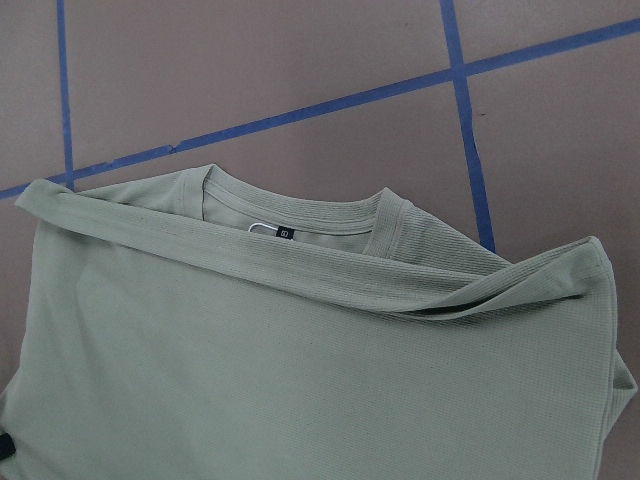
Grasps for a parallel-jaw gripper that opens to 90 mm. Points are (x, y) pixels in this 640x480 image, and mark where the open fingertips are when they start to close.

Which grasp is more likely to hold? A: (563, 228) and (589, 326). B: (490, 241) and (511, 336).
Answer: B

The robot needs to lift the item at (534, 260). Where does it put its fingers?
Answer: [[478, 261], [502, 325]]

